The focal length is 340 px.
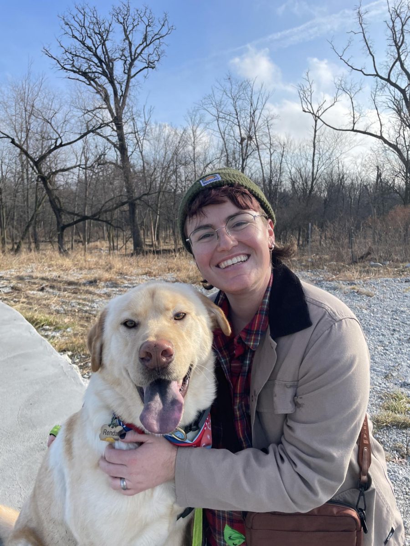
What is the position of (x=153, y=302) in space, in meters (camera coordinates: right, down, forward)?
(-0.26, 0.15, 1.78)

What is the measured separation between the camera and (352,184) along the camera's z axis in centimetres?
3634

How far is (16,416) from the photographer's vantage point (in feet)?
10.6

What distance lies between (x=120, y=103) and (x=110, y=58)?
97.5 inches

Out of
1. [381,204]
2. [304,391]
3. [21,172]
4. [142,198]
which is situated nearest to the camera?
[304,391]

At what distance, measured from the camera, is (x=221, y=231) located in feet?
5.92

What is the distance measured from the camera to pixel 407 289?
8930mm

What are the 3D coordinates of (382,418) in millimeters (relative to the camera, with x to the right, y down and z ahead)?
(1589, 1303, 3084)

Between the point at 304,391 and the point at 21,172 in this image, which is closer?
the point at 304,391

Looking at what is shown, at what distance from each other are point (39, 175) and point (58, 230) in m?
2.92

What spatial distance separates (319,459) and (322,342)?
0.42 metres

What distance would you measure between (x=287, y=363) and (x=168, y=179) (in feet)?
78.6

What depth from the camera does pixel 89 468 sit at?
1506 millimetres

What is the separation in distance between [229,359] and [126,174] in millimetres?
19424

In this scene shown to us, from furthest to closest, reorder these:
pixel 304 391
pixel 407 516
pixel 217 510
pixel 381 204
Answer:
pixel 381 204, pixel 407 516, pixel 217 510, pixel 304 391

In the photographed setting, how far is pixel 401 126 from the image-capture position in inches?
833

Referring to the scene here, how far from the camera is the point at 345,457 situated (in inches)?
49.4

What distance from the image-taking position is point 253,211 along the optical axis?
5.98 feet

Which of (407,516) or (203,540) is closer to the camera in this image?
(203,540)

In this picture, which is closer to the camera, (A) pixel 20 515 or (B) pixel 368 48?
(A) pixel 20 515

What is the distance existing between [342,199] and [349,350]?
3710 centimetres

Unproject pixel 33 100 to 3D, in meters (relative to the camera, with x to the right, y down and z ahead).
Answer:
(-9.51, -9.58, 19.14)

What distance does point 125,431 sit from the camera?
5.17 ft
